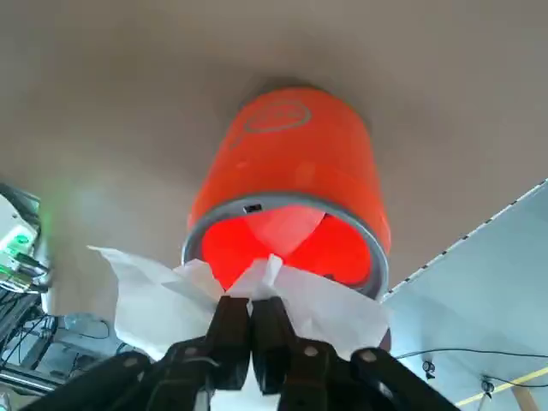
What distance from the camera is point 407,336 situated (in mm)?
1852

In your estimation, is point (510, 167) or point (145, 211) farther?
point (145, 211)

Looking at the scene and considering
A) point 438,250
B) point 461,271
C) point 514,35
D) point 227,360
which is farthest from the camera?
point 461,271

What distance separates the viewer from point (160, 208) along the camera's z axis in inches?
19.70

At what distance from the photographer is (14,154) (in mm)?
466

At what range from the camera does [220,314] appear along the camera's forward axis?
127 mm

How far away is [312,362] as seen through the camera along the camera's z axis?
3.74 inches

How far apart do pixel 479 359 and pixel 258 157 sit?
224.3 cm

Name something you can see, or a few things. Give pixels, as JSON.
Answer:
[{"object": "crumpled white tissue", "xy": [155, 295]}]

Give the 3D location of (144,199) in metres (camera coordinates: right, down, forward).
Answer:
(-0.197, -0.014, 0.493)

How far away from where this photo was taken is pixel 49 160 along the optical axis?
0.466 metres

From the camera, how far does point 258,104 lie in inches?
13.60

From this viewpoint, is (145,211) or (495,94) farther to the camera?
(145,211)

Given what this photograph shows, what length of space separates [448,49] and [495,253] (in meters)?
1.386

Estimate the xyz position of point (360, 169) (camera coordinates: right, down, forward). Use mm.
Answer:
(68, -32, 267)

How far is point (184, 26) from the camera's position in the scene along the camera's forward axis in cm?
34.5

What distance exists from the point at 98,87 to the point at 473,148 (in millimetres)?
457
